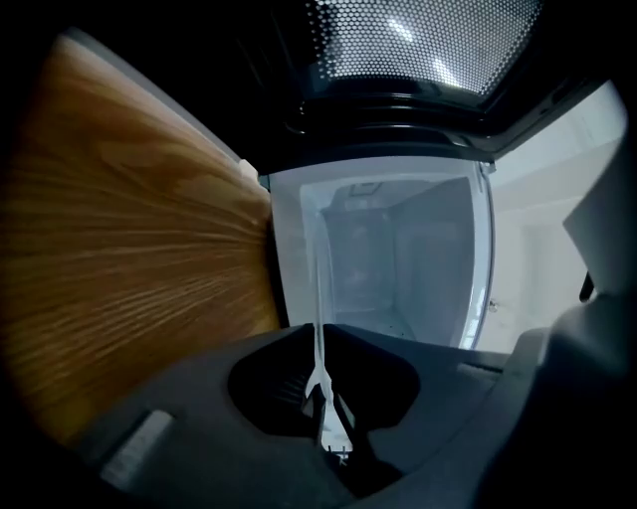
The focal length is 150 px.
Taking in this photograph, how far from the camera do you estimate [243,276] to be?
102 mm

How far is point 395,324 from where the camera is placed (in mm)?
315

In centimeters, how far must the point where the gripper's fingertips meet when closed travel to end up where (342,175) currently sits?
11.6

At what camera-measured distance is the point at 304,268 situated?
13.2 centimetres

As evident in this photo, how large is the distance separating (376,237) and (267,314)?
0.311 m

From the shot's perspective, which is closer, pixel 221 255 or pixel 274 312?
pixel 221 255

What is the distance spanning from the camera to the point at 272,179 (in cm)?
11.5

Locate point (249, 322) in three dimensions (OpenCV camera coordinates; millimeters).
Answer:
(-55, 55, 105)

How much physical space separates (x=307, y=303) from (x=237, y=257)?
0.076m

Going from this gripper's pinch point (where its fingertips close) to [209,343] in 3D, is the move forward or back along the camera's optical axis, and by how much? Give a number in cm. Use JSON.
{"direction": "back", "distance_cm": 3.6}

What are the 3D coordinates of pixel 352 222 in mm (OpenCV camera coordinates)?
(81, -75, 363)

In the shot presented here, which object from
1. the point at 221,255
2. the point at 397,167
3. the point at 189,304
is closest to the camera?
the point at 189,304

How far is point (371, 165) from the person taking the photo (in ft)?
0.354

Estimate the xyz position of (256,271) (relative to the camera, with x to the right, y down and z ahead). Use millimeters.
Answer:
(-53, 16, 119)

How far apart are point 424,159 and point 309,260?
0.136 m

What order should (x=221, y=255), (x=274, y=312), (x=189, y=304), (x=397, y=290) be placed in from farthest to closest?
(x=397, y=290) > (x=274, y=312) > (x=221, y=255) > (x=189, y=304)

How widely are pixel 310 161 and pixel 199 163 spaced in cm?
7.2

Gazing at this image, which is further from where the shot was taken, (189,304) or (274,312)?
(274,312)

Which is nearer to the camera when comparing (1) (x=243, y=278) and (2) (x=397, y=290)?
(1) (x=243, y=278)

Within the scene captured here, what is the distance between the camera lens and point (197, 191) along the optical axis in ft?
0.210

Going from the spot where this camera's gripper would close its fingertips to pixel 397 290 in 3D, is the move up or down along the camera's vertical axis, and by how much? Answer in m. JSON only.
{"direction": "down", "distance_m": 0.045}

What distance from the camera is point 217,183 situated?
0.255ft

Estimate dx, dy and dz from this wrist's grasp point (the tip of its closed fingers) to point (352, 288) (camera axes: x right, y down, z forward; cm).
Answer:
(7.8, 4.3, 27.4)

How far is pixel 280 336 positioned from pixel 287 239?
0.077 meters

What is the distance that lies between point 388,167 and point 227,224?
12.9 centimetres

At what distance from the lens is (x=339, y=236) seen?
372 millimetres

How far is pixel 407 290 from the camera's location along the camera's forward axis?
1.000 ft
